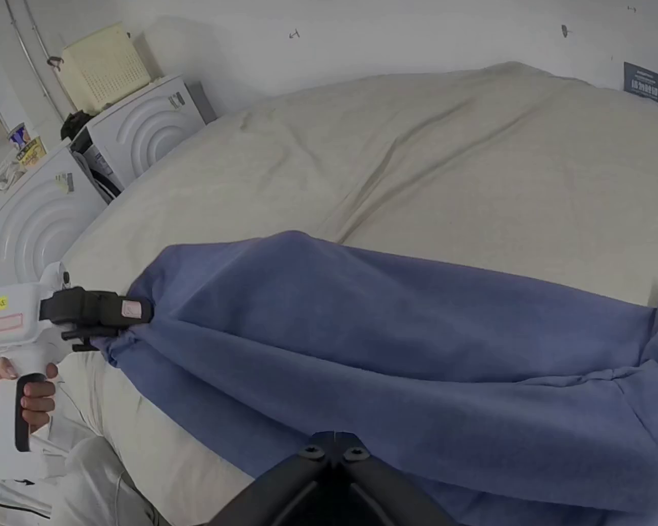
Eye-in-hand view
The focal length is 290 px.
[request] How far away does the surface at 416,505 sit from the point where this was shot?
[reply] Maybe 5.1 centimetres.
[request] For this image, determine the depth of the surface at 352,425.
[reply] The surface at 352,425 sits about 12.5 centimetres away.
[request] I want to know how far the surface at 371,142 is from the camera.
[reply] Its depth is about 39.2 centimetres.
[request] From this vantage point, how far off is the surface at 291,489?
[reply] It's about 5.9 centimetres away.
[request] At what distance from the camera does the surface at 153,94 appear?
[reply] It's roughly 104.2 centimetres from the lens.
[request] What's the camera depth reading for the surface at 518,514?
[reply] That's 7.7 centimetres.
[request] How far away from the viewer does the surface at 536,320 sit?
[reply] 14.3 centimetres from the camera.
